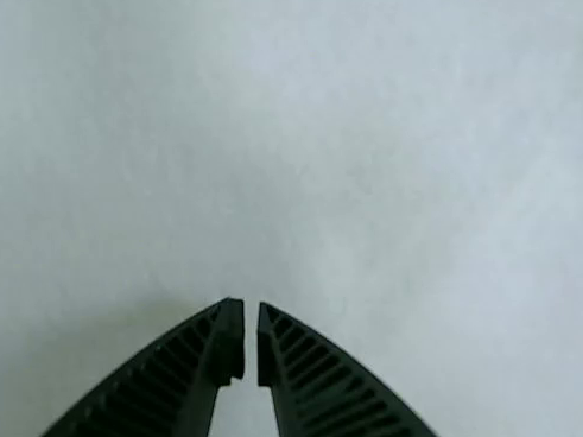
Estimate how far from the lens pixel (296, 400) is. Answer in millimeters. Roughly is fine. Answer in a sentence.
Answer:
The depth is 94 mm.
Distance of pixel (184, 10) relative to pixel (296, 400), in millimeters? Roughly is fine. Answer in a sentence.
Answer:
It comes to 111 mm.
Measured from the camera, is pixel (227, 367) farther than pixel (184, 10)? Reply YES or NO.
Answer:
NO.
